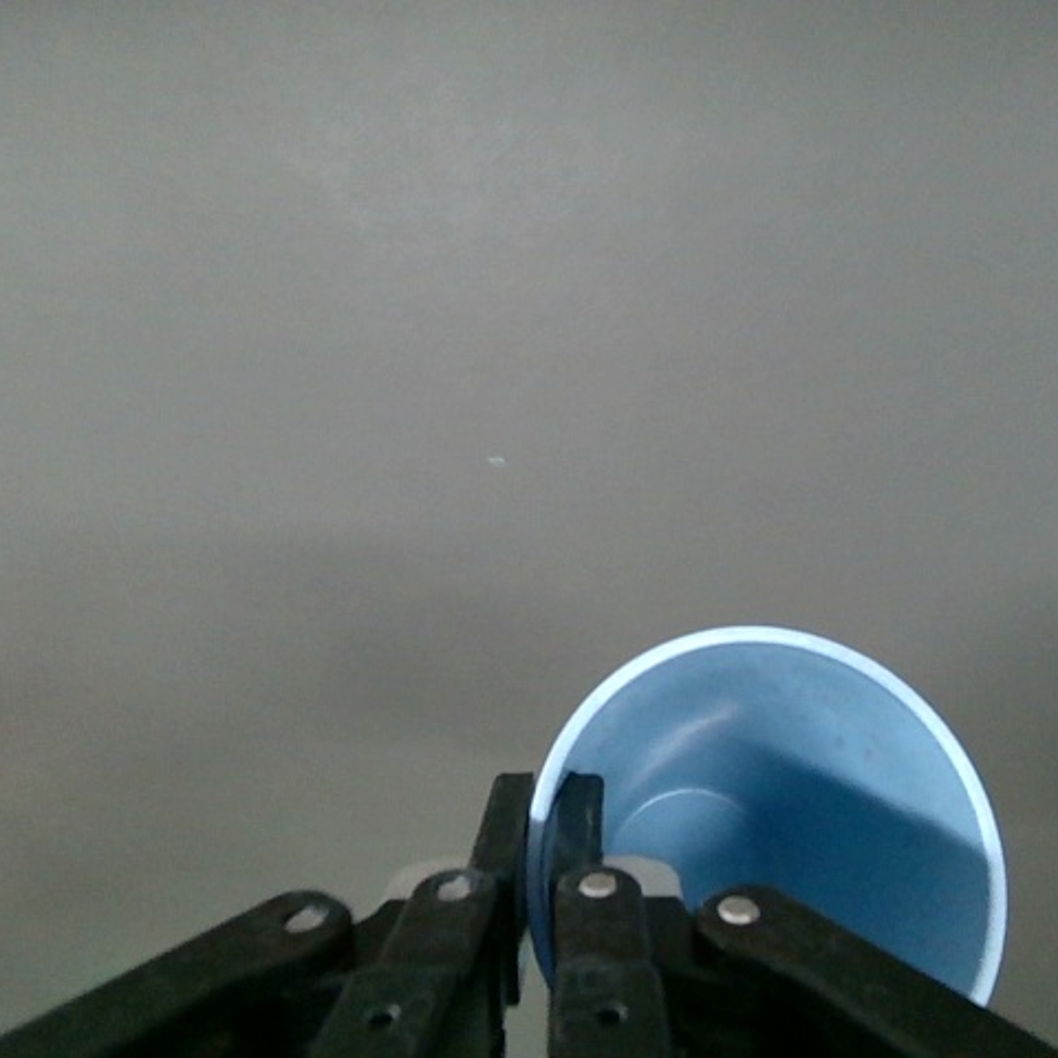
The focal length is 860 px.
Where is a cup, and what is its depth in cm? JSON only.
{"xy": [774, 818], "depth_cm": 21.0}
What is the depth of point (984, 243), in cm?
41.6
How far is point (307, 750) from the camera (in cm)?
59.4
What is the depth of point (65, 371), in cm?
57.9
